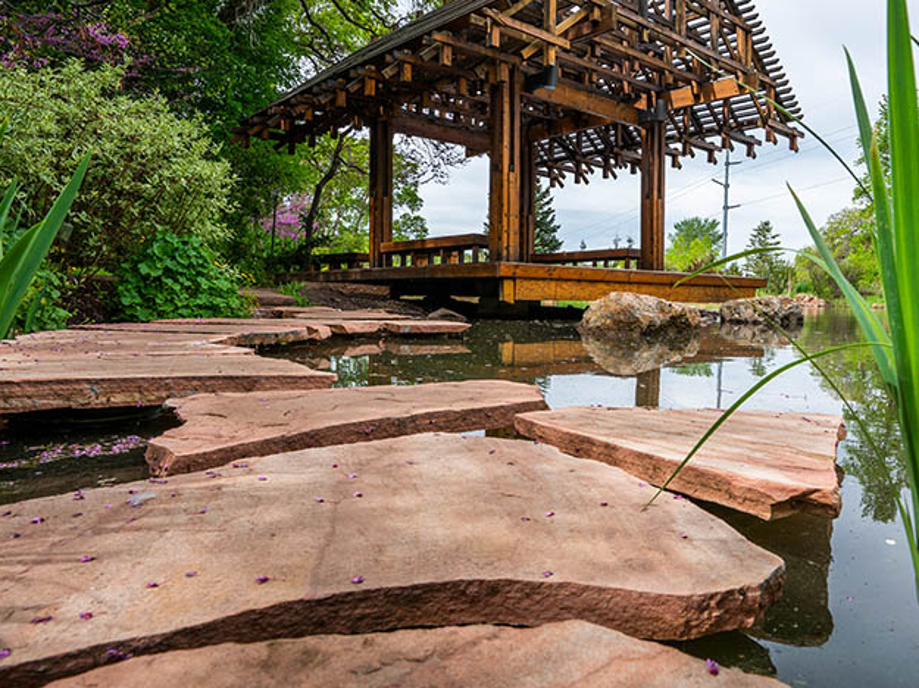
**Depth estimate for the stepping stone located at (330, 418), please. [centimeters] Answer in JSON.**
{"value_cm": 203.8}

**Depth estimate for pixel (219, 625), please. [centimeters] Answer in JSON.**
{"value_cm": 124.7}

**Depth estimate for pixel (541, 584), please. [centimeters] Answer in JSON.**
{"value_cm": 133.5}

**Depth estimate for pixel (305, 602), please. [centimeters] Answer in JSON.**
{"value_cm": 127.9}

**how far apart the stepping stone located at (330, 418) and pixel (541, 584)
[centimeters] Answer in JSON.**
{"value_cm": 93.6}

